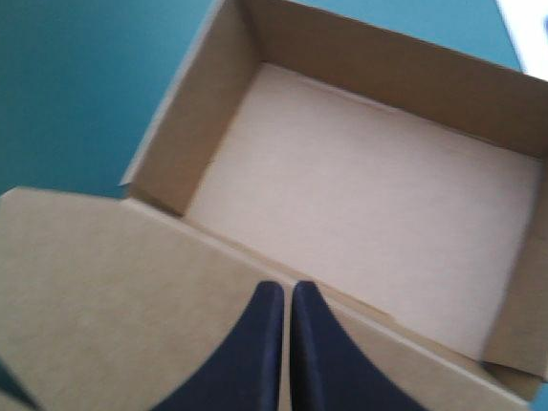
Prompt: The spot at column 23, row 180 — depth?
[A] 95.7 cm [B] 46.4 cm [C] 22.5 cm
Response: B

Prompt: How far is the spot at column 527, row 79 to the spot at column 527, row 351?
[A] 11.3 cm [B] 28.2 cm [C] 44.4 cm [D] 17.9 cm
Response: D

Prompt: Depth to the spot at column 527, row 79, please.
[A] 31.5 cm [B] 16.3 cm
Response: A

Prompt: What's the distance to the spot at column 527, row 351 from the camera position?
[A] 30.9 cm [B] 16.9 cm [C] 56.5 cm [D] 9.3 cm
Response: A

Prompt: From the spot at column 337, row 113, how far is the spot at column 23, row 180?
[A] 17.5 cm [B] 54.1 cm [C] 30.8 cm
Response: C

